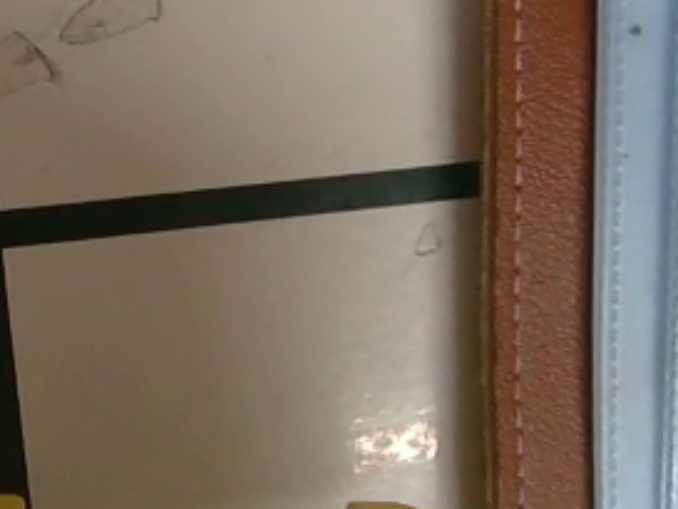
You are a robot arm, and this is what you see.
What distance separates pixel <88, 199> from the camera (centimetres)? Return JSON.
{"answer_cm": 10}
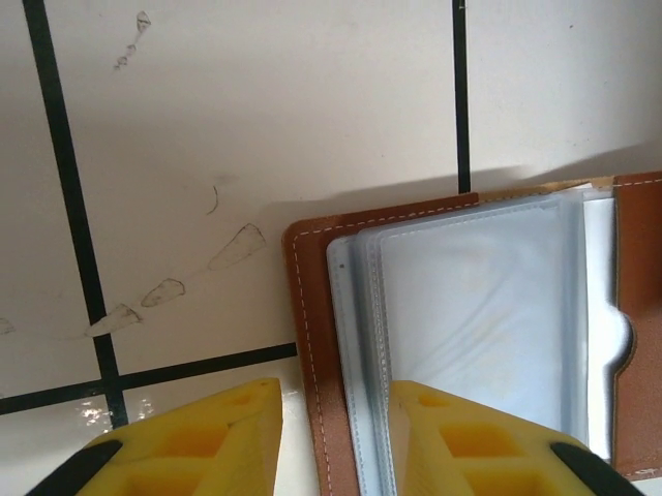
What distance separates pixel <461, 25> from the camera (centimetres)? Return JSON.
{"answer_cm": 11}
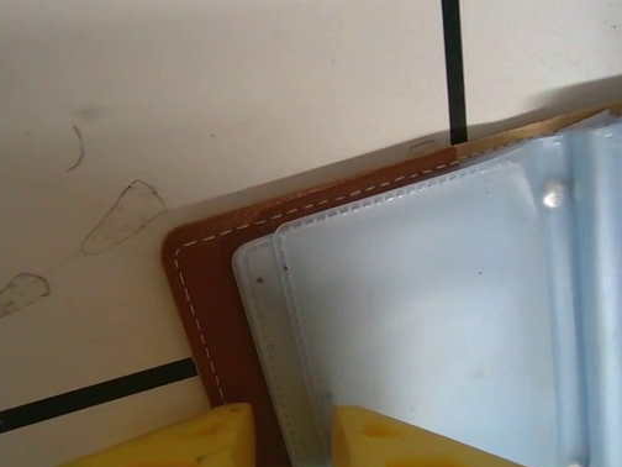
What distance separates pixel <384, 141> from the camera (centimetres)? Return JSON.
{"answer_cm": 9}
